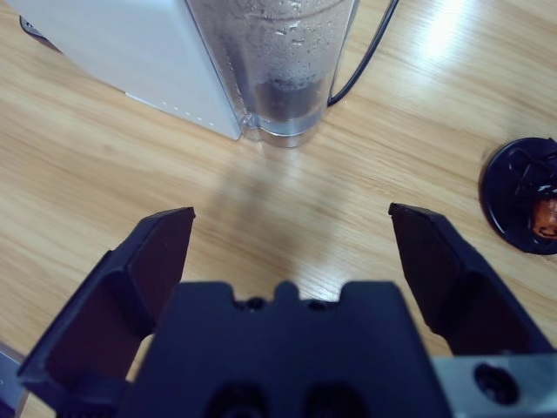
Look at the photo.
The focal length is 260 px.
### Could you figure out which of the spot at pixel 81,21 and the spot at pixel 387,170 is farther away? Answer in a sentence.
The spot at pixel 387,170, it's more distant.

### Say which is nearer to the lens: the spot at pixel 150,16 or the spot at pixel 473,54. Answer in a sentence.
The spot at pixel 150,16 is closer.

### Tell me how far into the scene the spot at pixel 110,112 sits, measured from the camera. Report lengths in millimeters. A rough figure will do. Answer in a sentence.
I'd estimate 258 millimeters.

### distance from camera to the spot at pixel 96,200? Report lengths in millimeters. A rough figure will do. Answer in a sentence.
The spot at pixel 96,200 sits about 248 millimeters away.

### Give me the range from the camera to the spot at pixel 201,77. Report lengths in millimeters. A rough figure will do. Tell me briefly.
Roughly 159 millimeters from the viewpoint.

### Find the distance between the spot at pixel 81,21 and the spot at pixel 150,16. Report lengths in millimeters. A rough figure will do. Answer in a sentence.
I get 74 millimeters.

